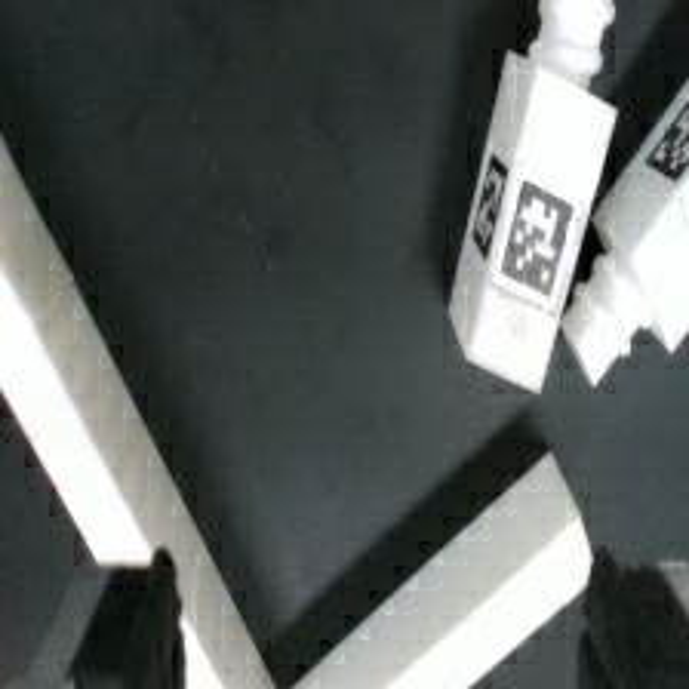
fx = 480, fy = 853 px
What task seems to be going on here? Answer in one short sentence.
A gripper seems to be getting ready to handle or assemble white parts on a dark surface.
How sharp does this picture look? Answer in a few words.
Somewhat blurry and low-resolution.
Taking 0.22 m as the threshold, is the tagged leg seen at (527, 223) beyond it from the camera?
nope
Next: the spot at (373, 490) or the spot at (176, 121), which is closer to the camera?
spot at (176, 121)
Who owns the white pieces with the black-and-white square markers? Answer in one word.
Unknown
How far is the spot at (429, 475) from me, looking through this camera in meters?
0.225
